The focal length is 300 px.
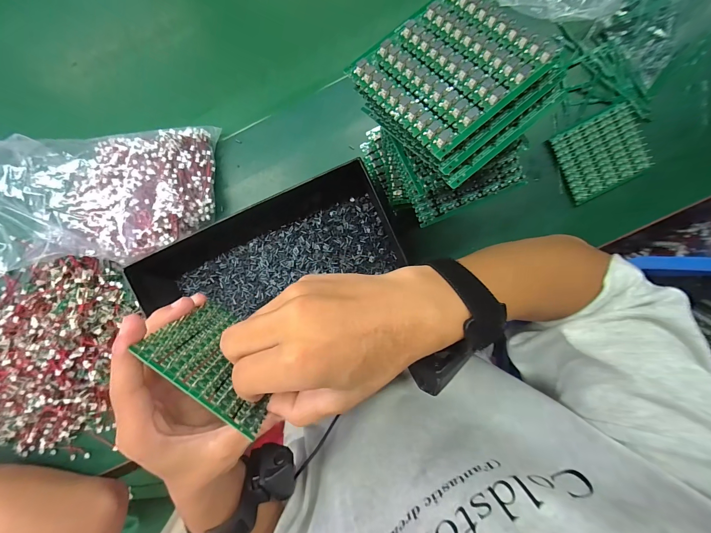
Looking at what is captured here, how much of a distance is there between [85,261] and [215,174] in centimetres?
18.6

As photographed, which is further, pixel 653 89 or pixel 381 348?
pixel 653 89

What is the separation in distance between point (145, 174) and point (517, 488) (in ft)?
1.322

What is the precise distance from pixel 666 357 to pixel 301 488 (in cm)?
33.9

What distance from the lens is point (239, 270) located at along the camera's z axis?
0.305 metres

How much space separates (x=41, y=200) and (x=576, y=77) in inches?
21.68

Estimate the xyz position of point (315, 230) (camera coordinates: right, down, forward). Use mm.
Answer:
(-41, -37, 303)

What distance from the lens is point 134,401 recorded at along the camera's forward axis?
17.5 cm

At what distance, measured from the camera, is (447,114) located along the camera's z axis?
6.30 inches

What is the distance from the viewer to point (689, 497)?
0.155m

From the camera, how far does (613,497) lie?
18.1cm

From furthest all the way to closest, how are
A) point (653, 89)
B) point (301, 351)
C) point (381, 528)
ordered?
point (653, 89), point (381, 528), point (301, 351)

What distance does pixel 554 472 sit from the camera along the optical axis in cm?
21.0

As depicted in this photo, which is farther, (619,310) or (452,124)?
(619,310)

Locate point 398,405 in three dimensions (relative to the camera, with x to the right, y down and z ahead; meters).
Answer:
(0.052, 0.171, 0.367)

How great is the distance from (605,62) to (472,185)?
0.258 m

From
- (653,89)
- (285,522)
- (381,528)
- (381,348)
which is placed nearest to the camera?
(381,348)

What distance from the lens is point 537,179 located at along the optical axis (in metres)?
0.341

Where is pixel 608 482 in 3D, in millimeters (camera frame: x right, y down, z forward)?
(157, 134, 185)

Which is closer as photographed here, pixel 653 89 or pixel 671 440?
pixel 671 440

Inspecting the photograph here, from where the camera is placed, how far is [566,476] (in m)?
0.204

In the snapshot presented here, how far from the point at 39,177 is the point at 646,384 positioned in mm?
502

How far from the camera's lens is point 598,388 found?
0.207m
